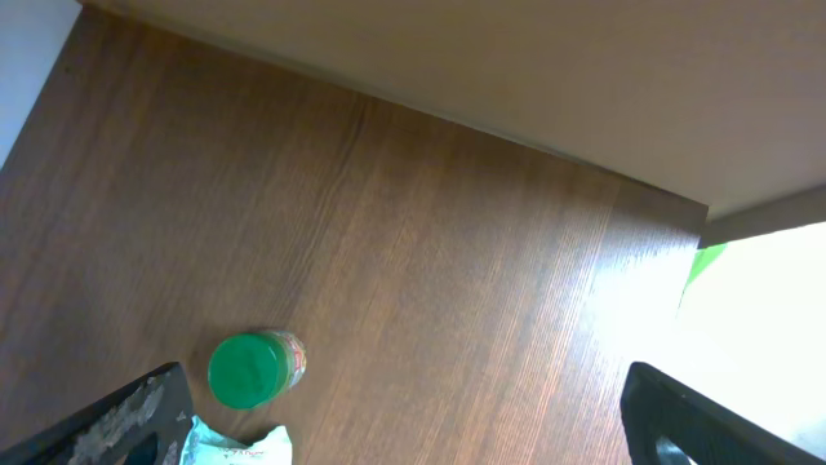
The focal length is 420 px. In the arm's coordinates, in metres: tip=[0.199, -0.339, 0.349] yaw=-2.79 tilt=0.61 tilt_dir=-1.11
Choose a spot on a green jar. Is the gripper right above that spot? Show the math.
Green jar: pixel (260, 359)
Where the gripper would land: (435, 321)
Error right in the picture ≈ -0.154 m
Error up in the picture ≈ -0.032 m
Picture right, in the arm's axes = (cos(yaw), sin(yaw)) = (cos(-2.79), sin(-2.79)) = (-0.939, -0.344)
Picture up, in the arm's axes = (-sin(yaw), cos(yaw)) = (0.344, -0.939)
Move = error right × picture right + error up × picture up = -0.154 × (-0.939, -0.344) + (-0.032) × (0.344, -0.939) = (0.134, 0.083) m
Target = tip + move = (0.199, -0.339) + (0.134, 0.083) = (0.333, -0.256) m
Distance to move = √(0.134² + 0.083²) = 0.158 m
Lined up (within 0.02 m)? 0.158 ≥ 0.02, so no
